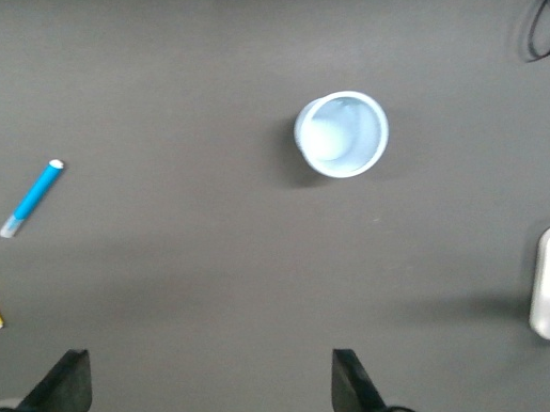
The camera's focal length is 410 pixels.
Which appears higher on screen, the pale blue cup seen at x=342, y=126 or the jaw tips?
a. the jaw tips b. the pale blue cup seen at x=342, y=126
b
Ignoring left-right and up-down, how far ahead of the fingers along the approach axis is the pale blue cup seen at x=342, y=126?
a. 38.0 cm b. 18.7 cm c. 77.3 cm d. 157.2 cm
a
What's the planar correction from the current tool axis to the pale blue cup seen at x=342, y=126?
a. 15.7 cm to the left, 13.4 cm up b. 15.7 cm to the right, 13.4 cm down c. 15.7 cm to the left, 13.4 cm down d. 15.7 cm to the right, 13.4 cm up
d
